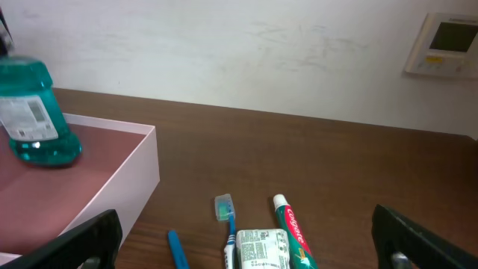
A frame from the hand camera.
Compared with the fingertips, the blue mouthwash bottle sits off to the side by twenty-four centimetres to the left.
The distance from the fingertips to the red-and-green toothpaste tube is twenty centimetres.
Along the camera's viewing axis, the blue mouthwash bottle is thirty centimetres out.
